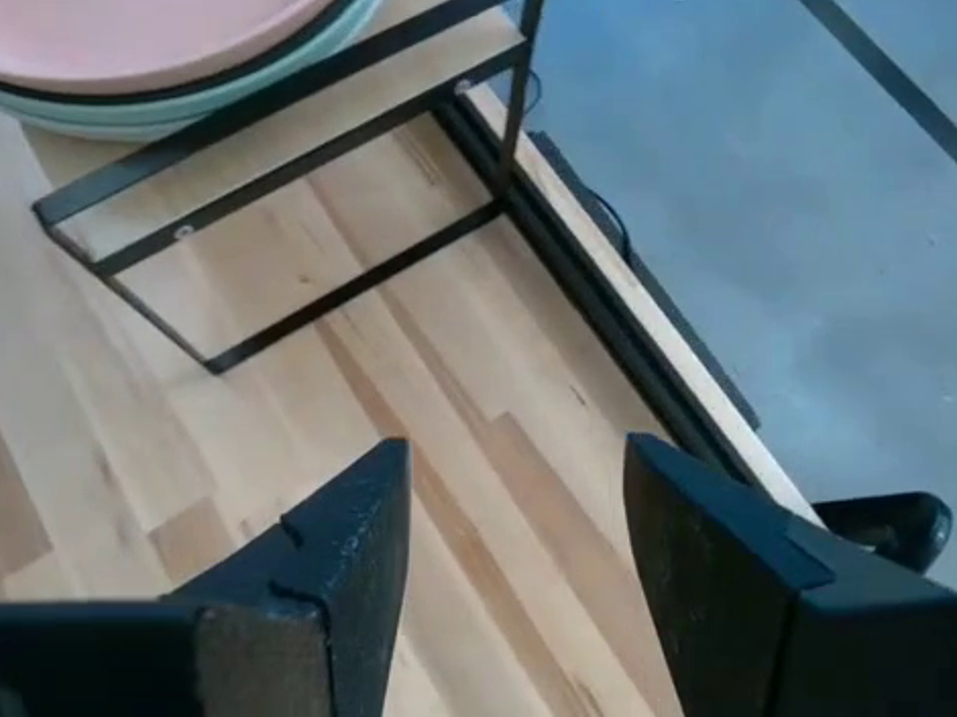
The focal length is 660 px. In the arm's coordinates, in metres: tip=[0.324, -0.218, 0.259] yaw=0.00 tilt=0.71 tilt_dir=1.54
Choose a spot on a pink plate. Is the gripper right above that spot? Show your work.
Pink plate: at (64, 37)
Going straight down, the gripper lands at: (462, 553)
Offset right in the picture ≈ -0.143 m
Offset up in the picture ≈ 0.155 m
Picture right, in the arm's axes = (cos(yaw), sin(yaw)) = (cos(0.00), sin(0.00)) = (1.000, 0.000)
Picture up, in the arm's axes = (-sin(yaw), cos(yaw)) = (0.000, 1.000)
Move = offset right * picture right + offset up * picture up = -0.143 * (1.000, 0.000) + 0.155 * (0.000, 1.000) = (-0.143, 0.155) m
Target = tip + move = (0.324, -0.218) + (-0.143, 0.155) = (0.181, -0.063) m
Length of the move = sqrt((-0.143)^2 + 0.155^2) = 0.211 m
Lined up (within 0.02 m)? 0.211 >= 0.02, so no
